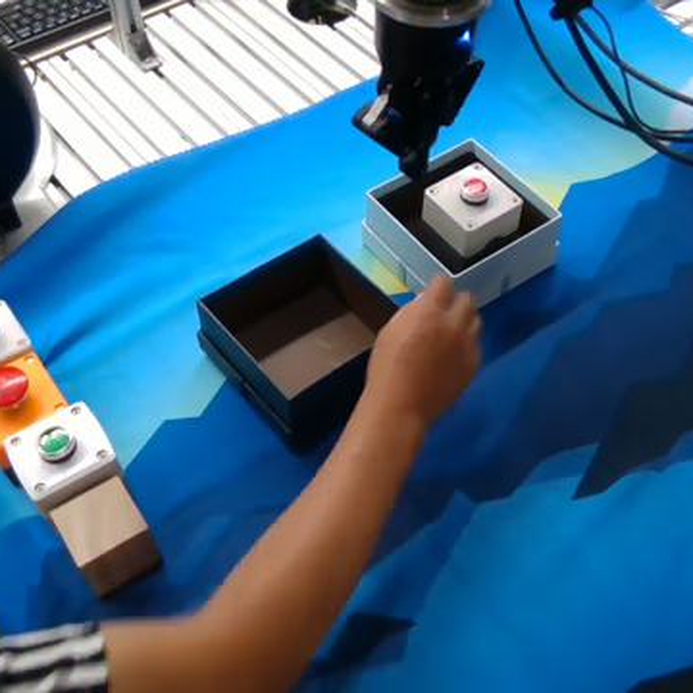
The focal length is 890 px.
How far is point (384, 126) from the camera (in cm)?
66.7
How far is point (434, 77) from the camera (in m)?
0.68
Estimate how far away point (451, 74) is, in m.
0.68
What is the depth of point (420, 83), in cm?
66.6
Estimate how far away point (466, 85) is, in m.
0.72
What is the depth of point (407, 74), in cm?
65.1
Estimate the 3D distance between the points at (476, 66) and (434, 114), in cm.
5.2
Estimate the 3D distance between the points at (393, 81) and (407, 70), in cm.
1.6
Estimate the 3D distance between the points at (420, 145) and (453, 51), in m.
0.11
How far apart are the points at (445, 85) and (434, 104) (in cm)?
2.3
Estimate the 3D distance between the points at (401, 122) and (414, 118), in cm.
2.9
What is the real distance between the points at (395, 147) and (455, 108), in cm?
6.8
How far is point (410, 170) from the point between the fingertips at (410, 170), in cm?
1.5
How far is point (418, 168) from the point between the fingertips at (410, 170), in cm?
1.7
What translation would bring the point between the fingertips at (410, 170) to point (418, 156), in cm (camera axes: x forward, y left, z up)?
-2.8, -0.6, 0.6
